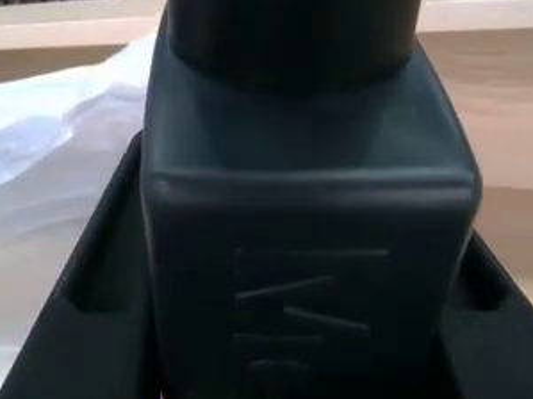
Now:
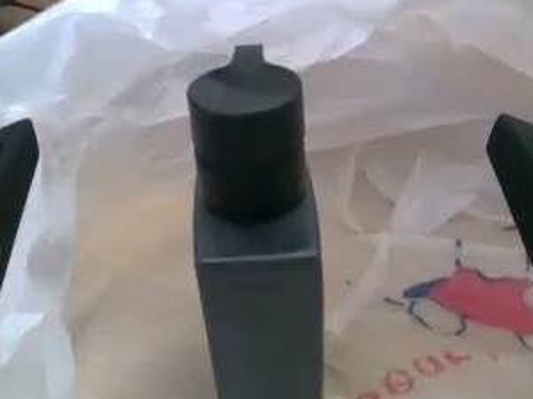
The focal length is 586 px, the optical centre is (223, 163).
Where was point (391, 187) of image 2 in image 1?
hidden
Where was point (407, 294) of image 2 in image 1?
hidden
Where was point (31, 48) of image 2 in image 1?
out of view
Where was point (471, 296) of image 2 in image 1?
hidden
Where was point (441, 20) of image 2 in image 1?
[112, 120]
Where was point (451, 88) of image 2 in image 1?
hidden
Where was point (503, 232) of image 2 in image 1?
hidden
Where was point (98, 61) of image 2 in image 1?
out of view
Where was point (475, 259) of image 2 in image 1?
hidden
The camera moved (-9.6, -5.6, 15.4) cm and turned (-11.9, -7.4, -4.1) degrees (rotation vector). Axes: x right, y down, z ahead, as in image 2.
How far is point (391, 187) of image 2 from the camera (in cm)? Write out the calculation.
Match in image 1: hidden, so can't triangulate
Depth by eye ≈ 30.5 cm
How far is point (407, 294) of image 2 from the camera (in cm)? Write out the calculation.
Match in image 1: hidden, so can't triangulate
Depth by eye ≈ 25.7 cm
